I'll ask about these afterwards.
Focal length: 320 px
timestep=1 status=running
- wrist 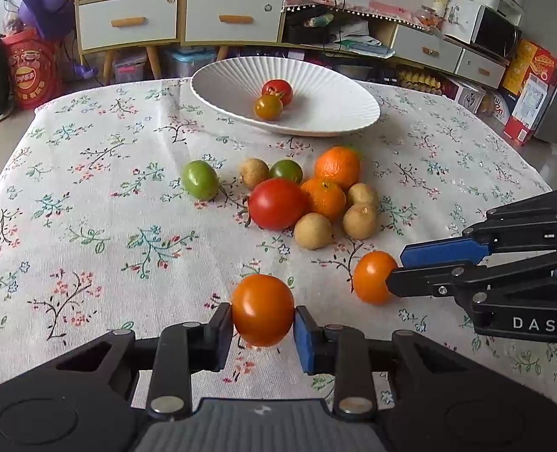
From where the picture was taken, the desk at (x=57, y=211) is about 8.3 inches away.
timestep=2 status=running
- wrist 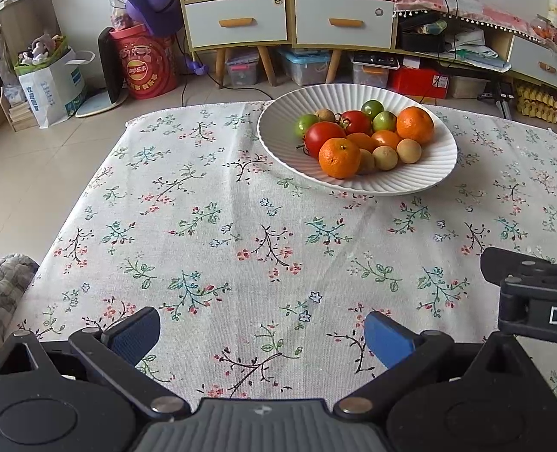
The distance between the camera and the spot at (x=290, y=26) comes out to 38.4 inches.
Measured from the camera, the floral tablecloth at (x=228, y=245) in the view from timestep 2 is 10.5 inches away.
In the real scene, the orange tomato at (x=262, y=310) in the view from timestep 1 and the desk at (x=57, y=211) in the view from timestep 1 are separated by 7.6 inches, point to point.
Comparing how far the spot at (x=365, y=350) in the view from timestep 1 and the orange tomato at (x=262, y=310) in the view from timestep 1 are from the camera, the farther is the orange tomato at (x=262, y=310) in the view from timestep 1.
